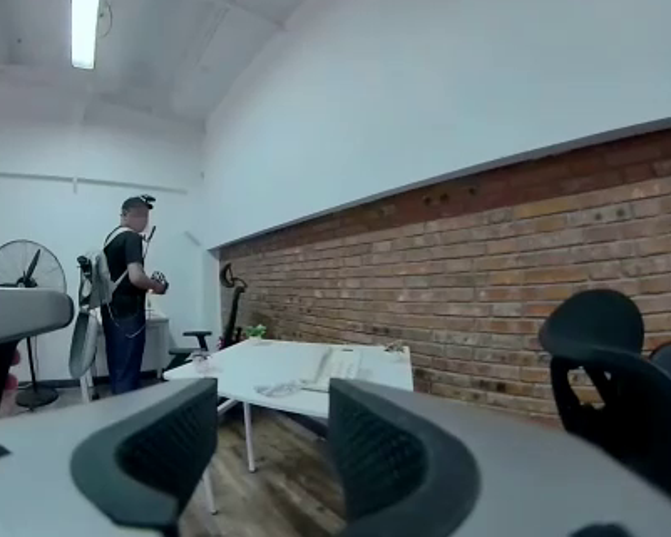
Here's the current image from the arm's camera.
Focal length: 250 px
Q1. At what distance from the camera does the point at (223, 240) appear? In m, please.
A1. 2.18 metres.

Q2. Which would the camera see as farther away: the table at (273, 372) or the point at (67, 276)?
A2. The point at (67, 276).

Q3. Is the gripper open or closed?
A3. It is open.

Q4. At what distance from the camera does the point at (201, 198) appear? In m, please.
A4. 2.61 metres.

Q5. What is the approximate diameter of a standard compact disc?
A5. About 12 centimetres.

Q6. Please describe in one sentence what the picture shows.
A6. A person wearing a cap and a backpack stands in a room with white upper walls, a brick lower wall, a white table, black chairs and a large fan, seen past the jaws of a gripper.

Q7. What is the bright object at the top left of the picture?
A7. A ceiling light.

